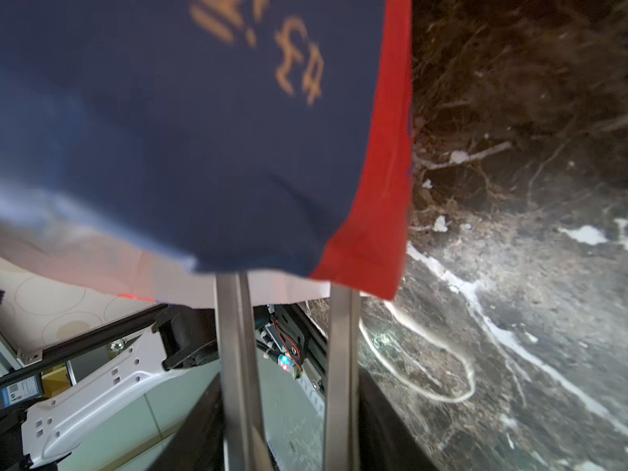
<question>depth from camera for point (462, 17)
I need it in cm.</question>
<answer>~13.7 centimetres</answer>
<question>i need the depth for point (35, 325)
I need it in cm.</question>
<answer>~48.9 centimetres</answer>
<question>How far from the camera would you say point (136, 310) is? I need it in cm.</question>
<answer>~61.8 centimetres</answer>
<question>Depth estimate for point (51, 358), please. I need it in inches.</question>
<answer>~20.1 inches</answer>
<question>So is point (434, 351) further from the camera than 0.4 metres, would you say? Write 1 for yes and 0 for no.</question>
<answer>0</answer>
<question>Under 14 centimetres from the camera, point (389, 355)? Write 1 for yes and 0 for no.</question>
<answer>0</answer>
